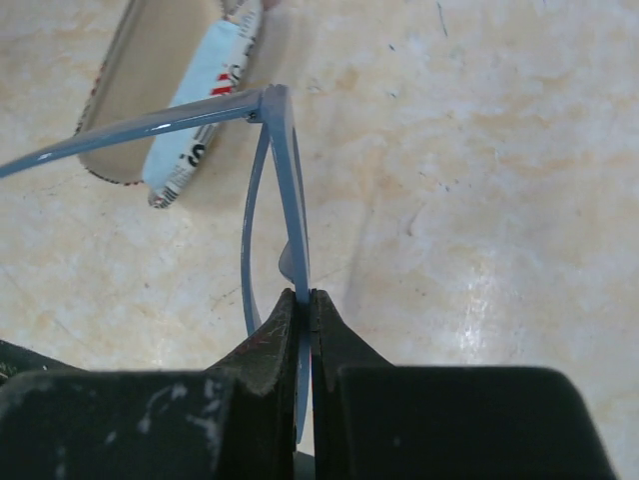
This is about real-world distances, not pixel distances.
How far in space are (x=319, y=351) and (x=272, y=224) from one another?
0.215 m

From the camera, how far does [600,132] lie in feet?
0.840

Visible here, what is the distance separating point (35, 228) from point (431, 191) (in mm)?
330

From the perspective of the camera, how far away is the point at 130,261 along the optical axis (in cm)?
31.7

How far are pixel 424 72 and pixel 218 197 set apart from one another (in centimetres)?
17.8

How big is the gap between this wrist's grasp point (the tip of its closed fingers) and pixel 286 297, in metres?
0.019

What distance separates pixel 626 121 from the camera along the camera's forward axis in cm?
25.3

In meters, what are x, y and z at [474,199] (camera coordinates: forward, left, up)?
(0.270, -0.108, 0.030)

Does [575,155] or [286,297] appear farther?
[575,155]

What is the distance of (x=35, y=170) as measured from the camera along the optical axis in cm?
33.4

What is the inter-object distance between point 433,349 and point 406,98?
7.04 inches

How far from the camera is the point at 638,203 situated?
252 millimetres

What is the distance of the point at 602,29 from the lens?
0.840ft

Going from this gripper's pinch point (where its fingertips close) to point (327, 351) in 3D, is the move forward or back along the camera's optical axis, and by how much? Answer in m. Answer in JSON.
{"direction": "back", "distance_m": 0.062}

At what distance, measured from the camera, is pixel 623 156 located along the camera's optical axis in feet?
0.832

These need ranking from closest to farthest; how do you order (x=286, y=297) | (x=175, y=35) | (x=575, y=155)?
(x=286, y=297) → (x=575, y=155) → (x=175, y=35)

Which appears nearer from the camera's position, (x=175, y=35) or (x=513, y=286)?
(x=513, y=286)

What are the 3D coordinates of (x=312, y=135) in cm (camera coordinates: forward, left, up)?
(29.1, 0.5, 8.0)

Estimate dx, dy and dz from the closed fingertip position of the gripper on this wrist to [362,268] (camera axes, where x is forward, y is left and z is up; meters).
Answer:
(0.135, -0.035, 0.002)

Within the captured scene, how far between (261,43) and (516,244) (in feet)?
0.781

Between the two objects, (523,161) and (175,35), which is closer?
(523,161)

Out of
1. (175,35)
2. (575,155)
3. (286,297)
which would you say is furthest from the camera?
(175,35)

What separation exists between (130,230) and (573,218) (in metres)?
0.329

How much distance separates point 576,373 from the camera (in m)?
0.258

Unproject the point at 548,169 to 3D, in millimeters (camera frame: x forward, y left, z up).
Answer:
(262, -155, 50)

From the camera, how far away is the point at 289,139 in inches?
3.84

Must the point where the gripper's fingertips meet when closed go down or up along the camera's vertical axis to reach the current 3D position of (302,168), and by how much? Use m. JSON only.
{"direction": "up", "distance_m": 0.076}
